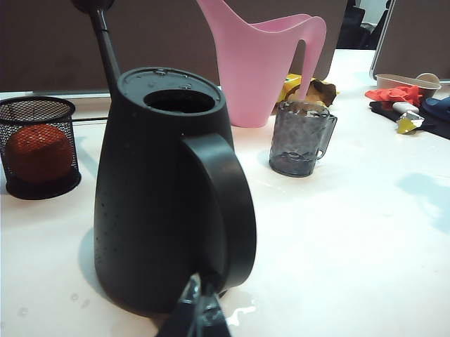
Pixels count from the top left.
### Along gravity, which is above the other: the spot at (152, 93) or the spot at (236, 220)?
the spot at (152, 93)

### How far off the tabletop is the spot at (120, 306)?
~0 cm

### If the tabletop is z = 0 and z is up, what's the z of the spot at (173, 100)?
~16 cm

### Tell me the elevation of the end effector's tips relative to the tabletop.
~16 cm

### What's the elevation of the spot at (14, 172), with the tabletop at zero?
~3 cm

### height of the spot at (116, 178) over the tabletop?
~11 cm

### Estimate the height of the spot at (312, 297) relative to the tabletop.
~0 cm

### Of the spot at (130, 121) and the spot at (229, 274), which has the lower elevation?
the spot at (229, 274)

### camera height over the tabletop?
~24 cm

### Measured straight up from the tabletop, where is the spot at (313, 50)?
~15 cm

